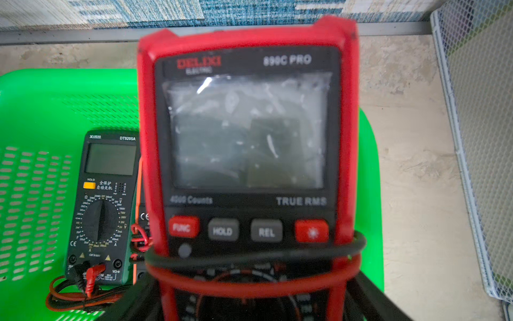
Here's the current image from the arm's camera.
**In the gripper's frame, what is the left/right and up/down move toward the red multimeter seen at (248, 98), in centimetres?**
left 0.2, then up 7.7

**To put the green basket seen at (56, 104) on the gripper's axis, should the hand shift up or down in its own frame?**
up

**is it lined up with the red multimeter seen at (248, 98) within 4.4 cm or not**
no

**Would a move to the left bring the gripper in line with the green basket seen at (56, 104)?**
yes

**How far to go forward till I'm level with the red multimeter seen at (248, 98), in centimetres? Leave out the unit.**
0.5

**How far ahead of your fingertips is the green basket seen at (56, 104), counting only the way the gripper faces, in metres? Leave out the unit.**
0.133

